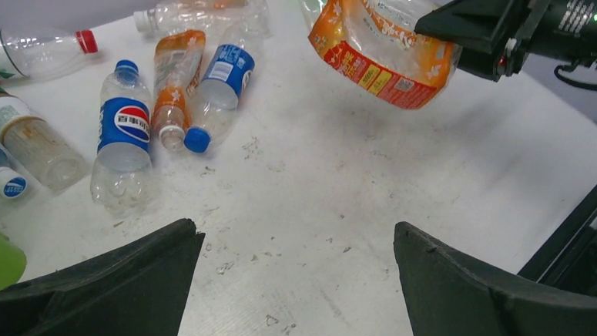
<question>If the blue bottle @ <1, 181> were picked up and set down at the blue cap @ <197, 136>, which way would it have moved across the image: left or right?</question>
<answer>Right</answer>
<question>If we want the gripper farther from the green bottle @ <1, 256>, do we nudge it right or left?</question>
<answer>Right</answer>
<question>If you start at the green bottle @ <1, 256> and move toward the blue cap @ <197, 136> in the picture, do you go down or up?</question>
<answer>Up</answer>
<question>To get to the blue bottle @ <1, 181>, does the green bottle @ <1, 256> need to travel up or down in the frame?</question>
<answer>Up</answer>
